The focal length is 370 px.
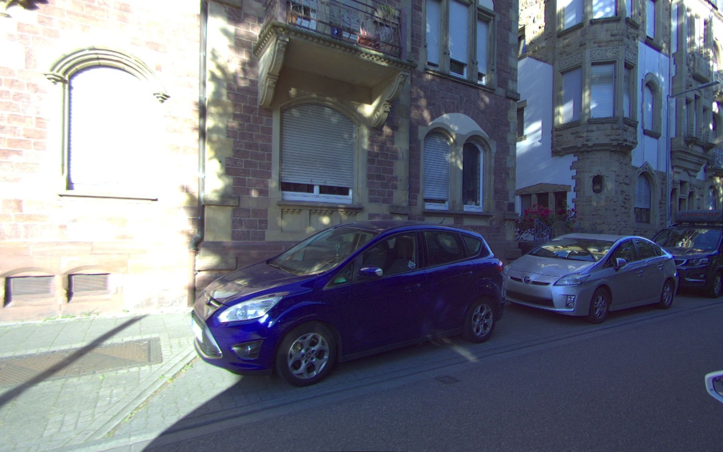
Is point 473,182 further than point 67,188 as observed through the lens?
Yes

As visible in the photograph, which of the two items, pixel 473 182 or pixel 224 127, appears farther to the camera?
pixel 473 182

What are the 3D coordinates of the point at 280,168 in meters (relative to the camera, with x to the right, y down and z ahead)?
(-1.64, -1.15, 7.31)

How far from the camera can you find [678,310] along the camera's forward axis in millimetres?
7333

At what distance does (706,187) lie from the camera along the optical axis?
64.6 ft

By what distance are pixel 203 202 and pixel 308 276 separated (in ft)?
11.3

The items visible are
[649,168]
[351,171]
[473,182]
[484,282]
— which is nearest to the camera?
[484,282]

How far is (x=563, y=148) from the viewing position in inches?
581

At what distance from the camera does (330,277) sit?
3.86 metres

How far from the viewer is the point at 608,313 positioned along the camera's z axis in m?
6.98

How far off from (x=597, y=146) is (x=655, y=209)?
187 inches

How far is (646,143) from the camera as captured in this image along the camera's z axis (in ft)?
51.4

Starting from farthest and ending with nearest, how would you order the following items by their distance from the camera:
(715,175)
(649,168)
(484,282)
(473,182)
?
(715,175), (649,168), (473,182), (484,282)

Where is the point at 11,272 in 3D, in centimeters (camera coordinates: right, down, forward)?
(-504, 59, 528)

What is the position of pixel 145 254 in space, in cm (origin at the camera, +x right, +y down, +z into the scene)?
(-360, 41, 610)

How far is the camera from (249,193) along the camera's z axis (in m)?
6.80

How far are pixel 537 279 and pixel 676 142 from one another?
15.1 meters

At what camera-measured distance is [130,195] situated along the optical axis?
6067mm

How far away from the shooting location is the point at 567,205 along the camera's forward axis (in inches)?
582

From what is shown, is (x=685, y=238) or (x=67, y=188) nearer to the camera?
(x=67, y=188)

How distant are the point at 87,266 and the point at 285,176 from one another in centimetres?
354

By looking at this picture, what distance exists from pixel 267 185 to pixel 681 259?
10.3 metres

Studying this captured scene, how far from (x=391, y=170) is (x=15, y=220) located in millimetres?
6557
